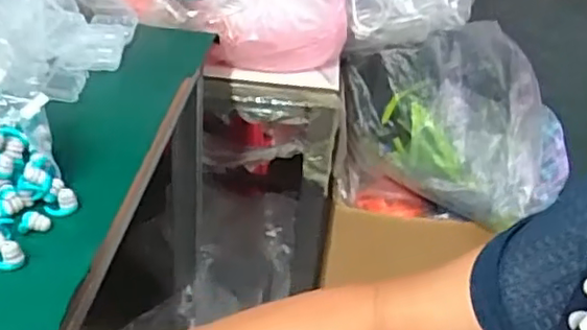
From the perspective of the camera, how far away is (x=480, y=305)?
324 mm

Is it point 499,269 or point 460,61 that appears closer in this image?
point 499,269

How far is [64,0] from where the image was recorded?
32.25 inches

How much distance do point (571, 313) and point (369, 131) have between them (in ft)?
2.607

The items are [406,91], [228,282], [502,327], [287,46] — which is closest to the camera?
[502,327]

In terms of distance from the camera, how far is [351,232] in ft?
3.513

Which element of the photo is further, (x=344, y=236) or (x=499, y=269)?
(x=344, y=236)

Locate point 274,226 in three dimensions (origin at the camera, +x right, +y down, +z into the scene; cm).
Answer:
(-3.5, 11.2, 120.6)

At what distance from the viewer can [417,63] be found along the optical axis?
1009mm

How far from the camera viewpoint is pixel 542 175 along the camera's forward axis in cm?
110.4

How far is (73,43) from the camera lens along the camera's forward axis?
74.8 centimetres

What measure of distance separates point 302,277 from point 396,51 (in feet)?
1.343

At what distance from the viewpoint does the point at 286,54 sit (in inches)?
36.57

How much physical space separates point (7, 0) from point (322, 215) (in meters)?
0.542

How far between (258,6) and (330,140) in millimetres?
219

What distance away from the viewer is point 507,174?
101.3 cm

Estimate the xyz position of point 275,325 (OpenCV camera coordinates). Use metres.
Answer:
(-0.011, 0.096, 0.394)

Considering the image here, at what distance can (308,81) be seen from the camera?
37.20 inches

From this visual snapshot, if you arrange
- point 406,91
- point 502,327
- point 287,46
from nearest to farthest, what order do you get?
point 502,327 → point 287,46 → point 406,91

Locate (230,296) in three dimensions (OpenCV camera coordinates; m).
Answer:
(-0.107, 0.223, 1.122)

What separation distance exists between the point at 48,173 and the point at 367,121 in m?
0.611

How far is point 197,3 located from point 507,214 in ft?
1.861

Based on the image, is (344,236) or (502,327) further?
(344,236)
